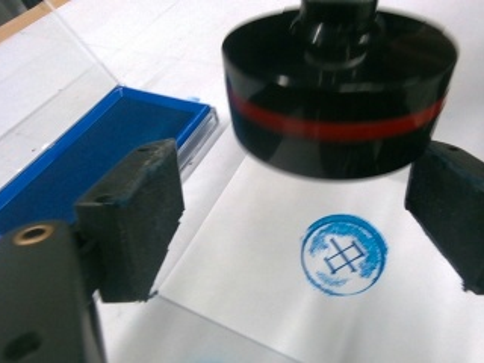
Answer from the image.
Prompt: Hit the stamp sideways toward the nearest side edge of the frame. Which way is that, right or left?
Response: right

Prompt: Which side, right or left, should the arm veer to deliberately nudge the stamp?
Response: right

